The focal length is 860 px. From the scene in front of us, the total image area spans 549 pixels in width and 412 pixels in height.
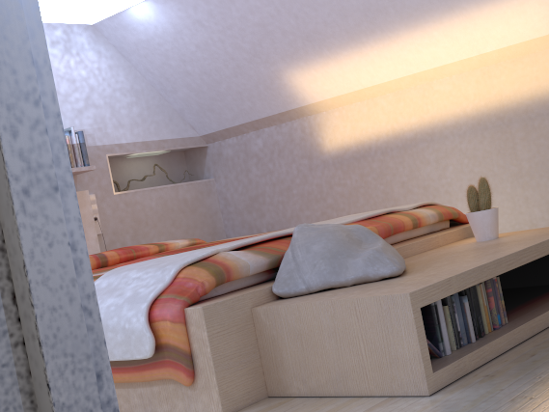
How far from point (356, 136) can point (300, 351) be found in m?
3.47

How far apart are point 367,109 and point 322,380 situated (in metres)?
3.51

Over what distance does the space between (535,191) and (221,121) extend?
261cm

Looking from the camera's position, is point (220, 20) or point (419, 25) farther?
point (220, 20)

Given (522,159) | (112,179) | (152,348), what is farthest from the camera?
(112,179)

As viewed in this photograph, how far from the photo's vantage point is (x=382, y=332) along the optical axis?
253 cm

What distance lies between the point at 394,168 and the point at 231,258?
9.98ft

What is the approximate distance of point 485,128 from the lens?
5375 millimetres

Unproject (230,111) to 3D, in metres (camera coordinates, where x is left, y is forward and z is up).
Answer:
(0.34, 6.61, 0.73)

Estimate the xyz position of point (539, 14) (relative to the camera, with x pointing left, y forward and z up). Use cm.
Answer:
(-154, 487, 111)

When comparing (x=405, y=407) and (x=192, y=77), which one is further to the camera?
(x=192, y=77)

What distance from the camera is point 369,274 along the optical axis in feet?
9.52

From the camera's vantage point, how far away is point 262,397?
2866mm

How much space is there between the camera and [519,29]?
197 inches

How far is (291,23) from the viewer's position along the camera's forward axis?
5.64 metres

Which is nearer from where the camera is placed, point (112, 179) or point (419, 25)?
point (419, 25)

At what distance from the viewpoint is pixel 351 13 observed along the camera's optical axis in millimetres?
5386

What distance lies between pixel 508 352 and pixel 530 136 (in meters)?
2.67

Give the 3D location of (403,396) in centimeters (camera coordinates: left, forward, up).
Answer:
(-38, 252, -56)

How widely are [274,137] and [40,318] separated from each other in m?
5.52

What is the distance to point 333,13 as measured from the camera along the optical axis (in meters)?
5.44

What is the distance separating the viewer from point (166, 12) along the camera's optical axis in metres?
5.99

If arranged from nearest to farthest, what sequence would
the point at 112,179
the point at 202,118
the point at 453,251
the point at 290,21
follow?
the point at 453,251 → the point at 290,21 → the point at 112,179 → the point at 202,118
